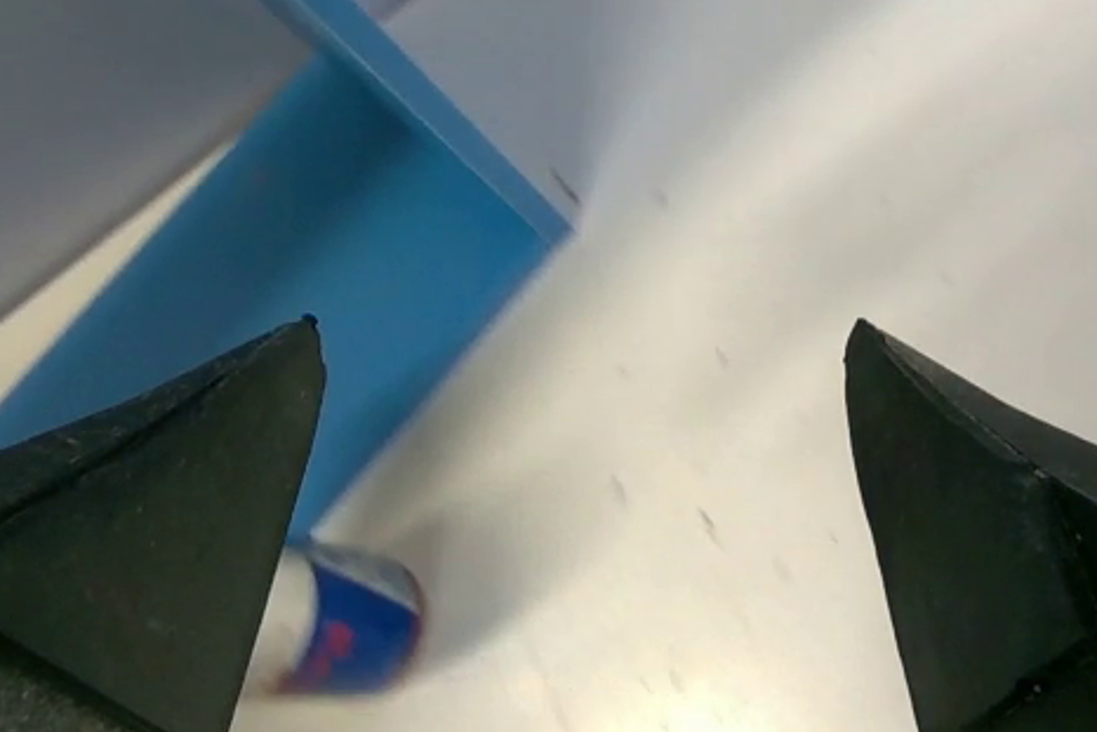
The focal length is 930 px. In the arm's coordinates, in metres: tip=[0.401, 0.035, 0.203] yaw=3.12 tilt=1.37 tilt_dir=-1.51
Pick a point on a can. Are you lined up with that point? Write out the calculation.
Can: at (340, 631)
Where the gripper would land if lowered vertically: (835, 540)
Error right in the image ≈ -0.153 m
Error up in the image ≈ -0.028 m
Image right, in the arm's axes = (cos(yaw), sin(yaw)) = (cos(3.12), sin(3.12)) = (-1.000, 0.022)
Image up, in the arm's axes = (-sin(yaw), cos(yaw)) = (-0.022, -1.000)
Move = error right · image right + error up · image up = -0.153 · (-1.000, 0.022) + (-0.028) · (-0.022, -1.000) = (0.154, 0.025) m
New position = tip + move = (0.401, 0.035) + (0.154, 0.025) = (0.555, 0.060) m
Length of the move = √(0.154² + 0.025²) = 0.156 m
Lined up (within 0.02 m)? 0.156 ≥ 0.02, so no
